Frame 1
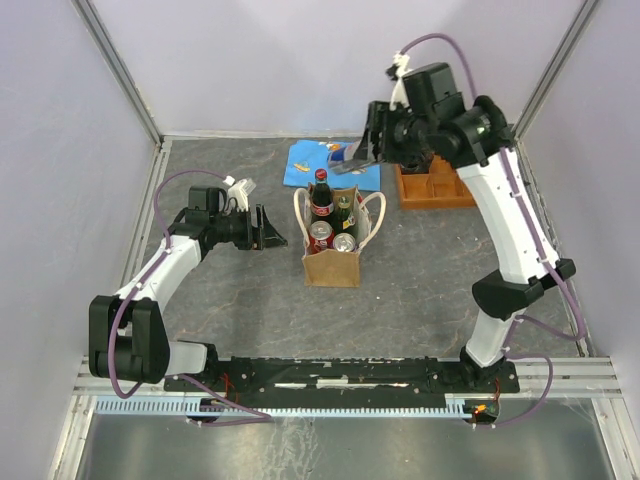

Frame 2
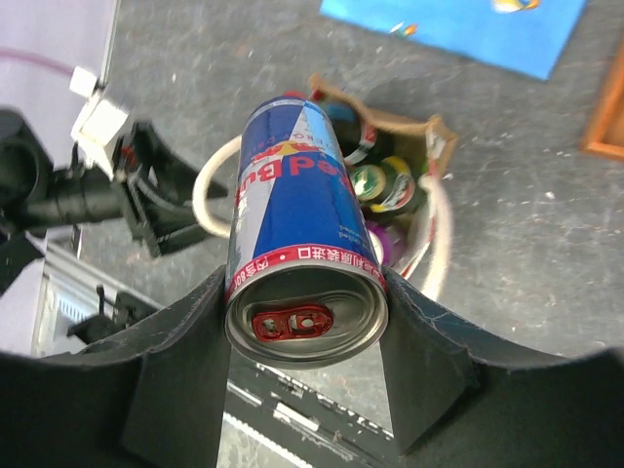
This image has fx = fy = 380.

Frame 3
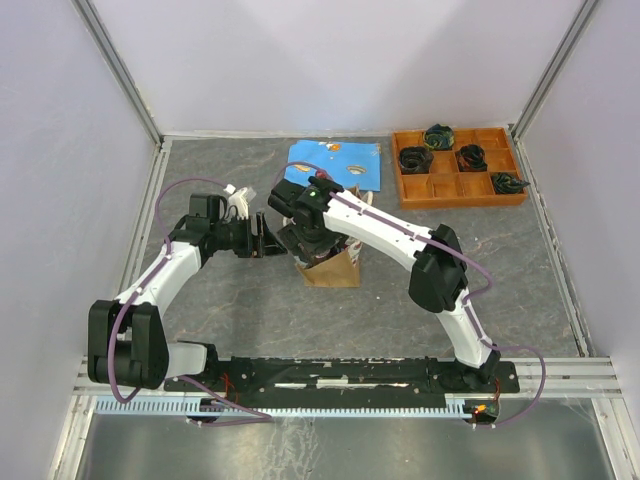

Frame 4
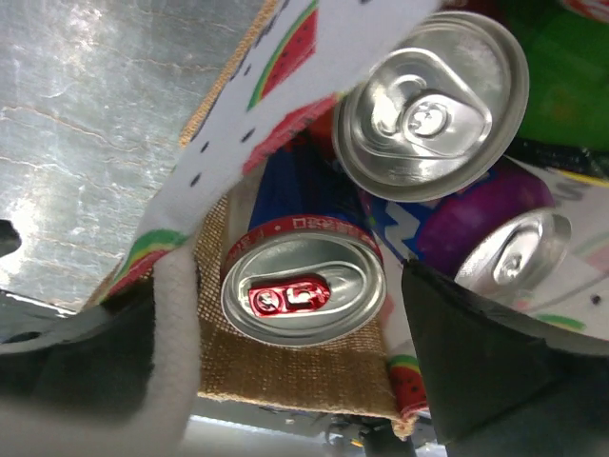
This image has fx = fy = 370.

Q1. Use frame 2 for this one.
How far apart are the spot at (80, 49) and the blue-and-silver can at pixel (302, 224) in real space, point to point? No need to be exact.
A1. 31 inches.

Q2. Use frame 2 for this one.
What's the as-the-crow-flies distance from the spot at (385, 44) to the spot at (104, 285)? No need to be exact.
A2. 25 inches.

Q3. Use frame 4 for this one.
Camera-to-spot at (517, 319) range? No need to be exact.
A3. 3 inches.

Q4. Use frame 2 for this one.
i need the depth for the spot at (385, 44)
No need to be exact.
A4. 19 inches.

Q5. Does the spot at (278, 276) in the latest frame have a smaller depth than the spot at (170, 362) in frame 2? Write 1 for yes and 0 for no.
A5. 0

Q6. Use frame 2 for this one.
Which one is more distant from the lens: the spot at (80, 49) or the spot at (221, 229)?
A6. The spot at (80, 49).

